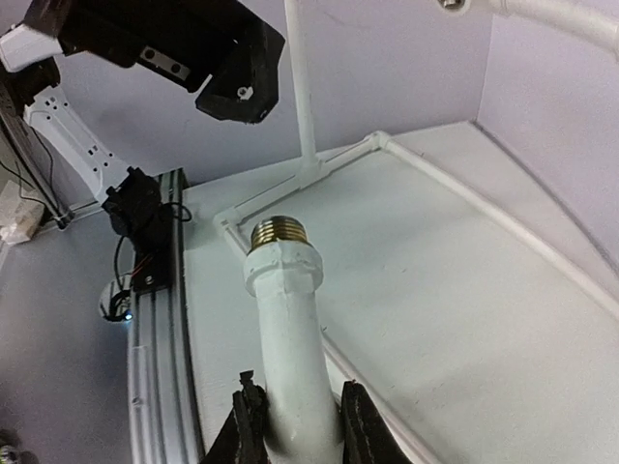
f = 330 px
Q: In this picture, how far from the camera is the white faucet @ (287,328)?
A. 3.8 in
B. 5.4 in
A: A.
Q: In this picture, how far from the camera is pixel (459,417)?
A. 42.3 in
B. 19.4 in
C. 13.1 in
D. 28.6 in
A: C.
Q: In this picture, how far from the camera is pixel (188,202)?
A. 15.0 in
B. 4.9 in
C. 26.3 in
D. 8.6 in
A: C.
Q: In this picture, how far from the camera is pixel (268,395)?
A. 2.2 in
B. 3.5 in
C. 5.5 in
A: B.
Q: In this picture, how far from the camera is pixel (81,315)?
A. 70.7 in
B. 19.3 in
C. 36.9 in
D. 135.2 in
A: B.
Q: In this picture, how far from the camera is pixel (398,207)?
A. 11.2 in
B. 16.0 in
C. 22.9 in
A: C.
